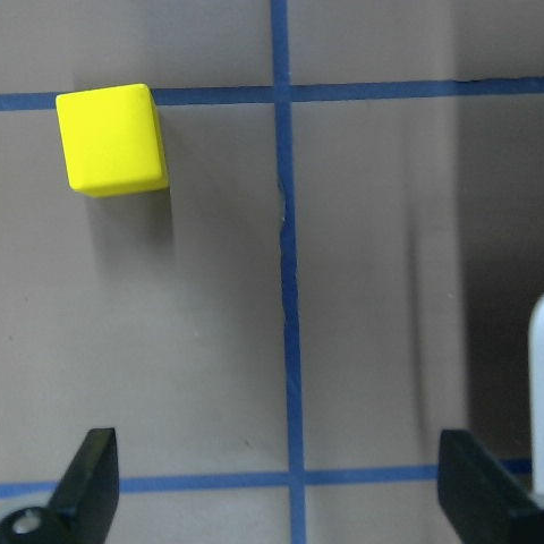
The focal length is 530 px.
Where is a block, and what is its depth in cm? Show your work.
Position in the image: (108, 125)
Endpoints: (63, 148), (159, 134)
Size in pixels = √((159 - 63)² + (148 - 134)²) = 97 px
True size ≈ 5.2 cm
Distance from the camera = focal length · true size / size in pixels = 530 · 5.2 / 97 = 28.4 cm
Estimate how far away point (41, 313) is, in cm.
34.0
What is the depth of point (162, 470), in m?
0.35
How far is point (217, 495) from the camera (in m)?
0.35
